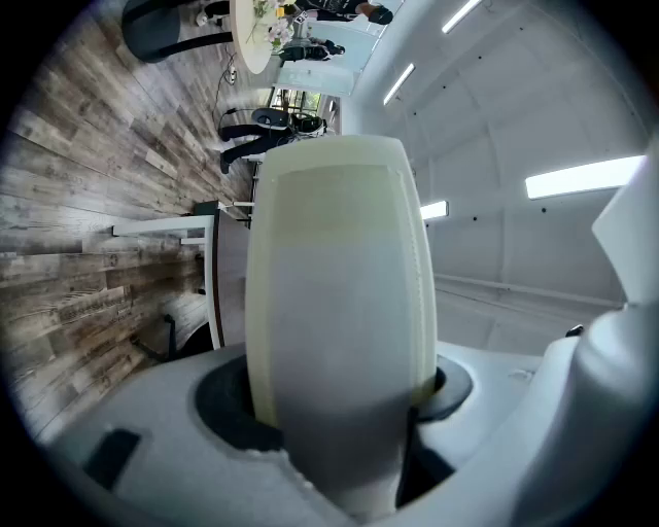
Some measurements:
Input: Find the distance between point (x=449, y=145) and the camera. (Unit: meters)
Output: 2.19m
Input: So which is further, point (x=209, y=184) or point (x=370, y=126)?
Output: Point (x=370, y=126)
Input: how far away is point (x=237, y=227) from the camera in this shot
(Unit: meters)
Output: 0.79m
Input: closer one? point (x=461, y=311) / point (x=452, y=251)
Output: Point (x=461, y=311)
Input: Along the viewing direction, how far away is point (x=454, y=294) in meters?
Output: 2.16m
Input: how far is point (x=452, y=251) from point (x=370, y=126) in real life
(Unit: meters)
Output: 4.22m
